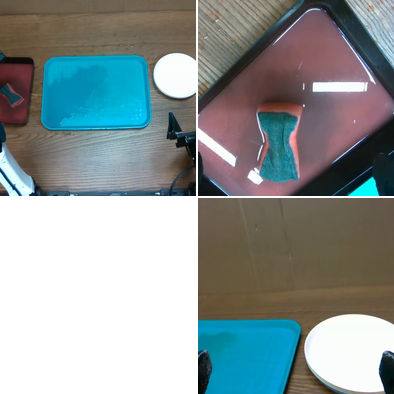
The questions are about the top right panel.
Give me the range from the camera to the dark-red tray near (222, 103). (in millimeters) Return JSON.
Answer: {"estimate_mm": 214}
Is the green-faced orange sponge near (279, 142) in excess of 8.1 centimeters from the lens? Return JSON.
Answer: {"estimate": true}
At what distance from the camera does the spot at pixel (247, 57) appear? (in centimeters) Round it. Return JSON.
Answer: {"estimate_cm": 20}
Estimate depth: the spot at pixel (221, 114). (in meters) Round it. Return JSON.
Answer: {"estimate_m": 0.22}
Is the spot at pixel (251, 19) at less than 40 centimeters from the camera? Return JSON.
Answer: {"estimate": true}
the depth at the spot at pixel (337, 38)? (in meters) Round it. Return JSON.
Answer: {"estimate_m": 0.20}
